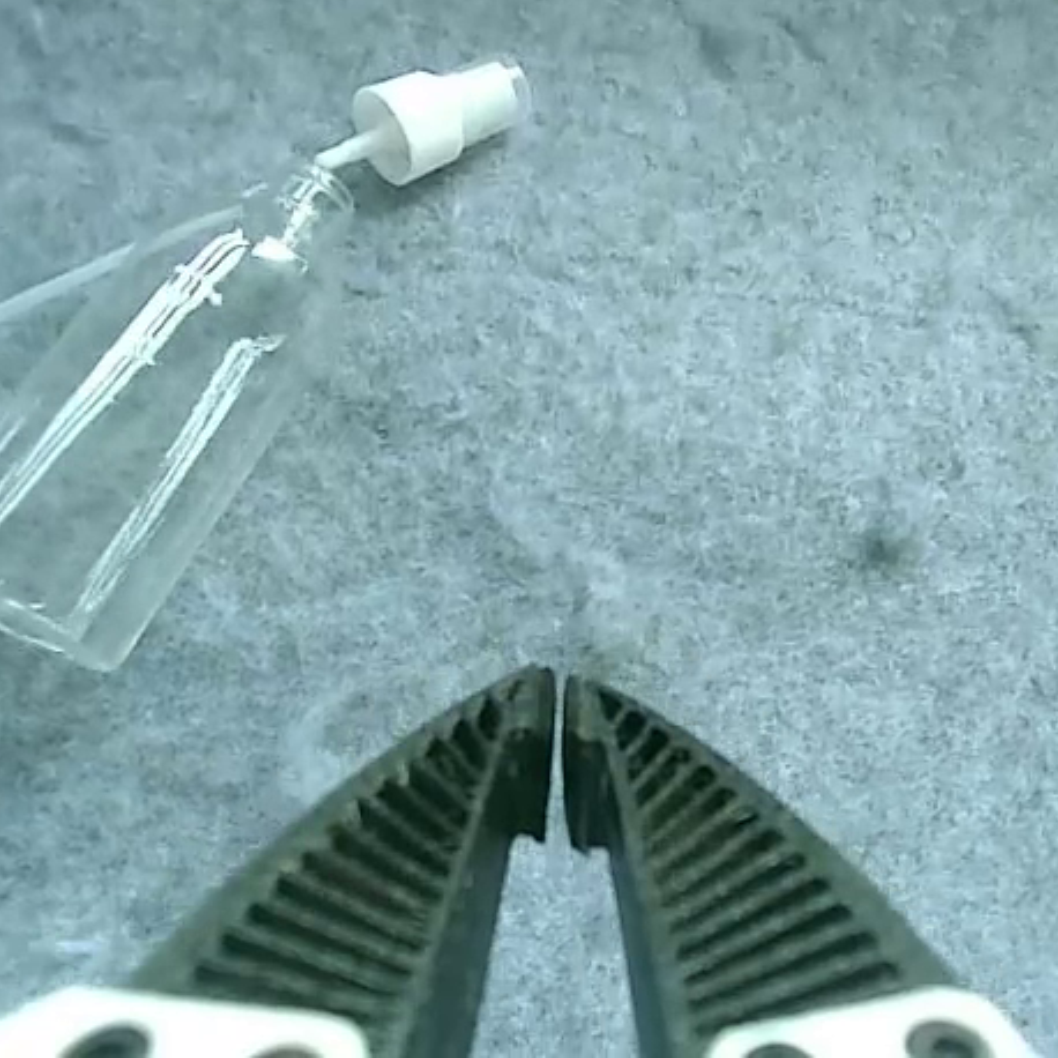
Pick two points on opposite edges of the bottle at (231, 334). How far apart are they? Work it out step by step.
Physical span ≈ 4.5 cm
Edge pixels: (128, 260), (300, 384)
Span in pixels = √((300 − 128)² + (384 − 260)²) = 212 px
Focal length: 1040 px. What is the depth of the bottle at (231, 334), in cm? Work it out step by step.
Depth = focal length × physical span ÷ span in pixels = 1040 × 4.5 ÷ 212 = 22.1 cm
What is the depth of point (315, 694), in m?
0.218
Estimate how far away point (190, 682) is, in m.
0.210
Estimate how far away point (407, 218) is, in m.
0.258
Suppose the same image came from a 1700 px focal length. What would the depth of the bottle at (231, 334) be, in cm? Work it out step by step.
Depth = focal length × physical span ÷ span in pixels = 1700 × 4.5 ÷ 212 = 36.1 cm
